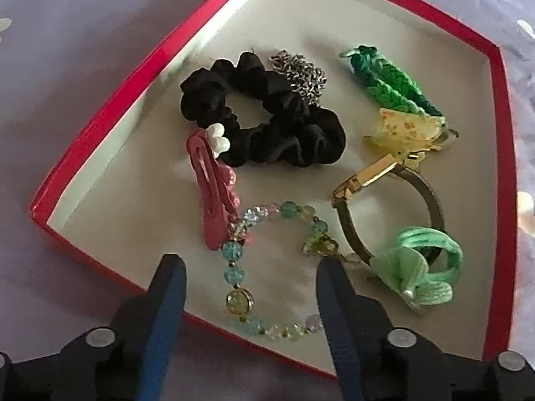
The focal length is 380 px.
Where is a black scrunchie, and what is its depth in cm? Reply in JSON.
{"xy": [304, 135], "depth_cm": 18.3}
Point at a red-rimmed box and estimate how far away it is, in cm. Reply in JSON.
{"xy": [121, 202], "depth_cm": 16.3}
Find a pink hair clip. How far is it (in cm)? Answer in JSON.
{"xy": [214, 179], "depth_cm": 16.6}
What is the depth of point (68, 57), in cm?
19.5
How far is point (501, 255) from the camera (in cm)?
17.0
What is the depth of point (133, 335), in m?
0.08
